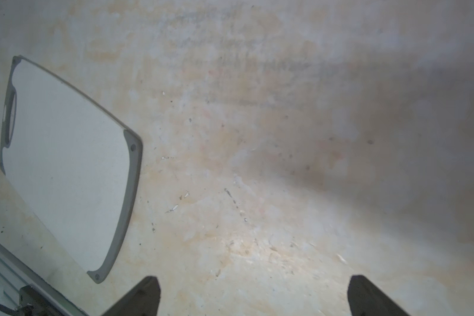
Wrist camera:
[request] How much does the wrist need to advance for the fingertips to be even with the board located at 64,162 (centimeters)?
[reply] Roughly 18.5 cm
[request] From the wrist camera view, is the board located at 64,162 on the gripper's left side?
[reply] Yes
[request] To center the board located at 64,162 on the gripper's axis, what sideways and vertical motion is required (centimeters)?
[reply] 26.8 cm left, then 4.1 cm down
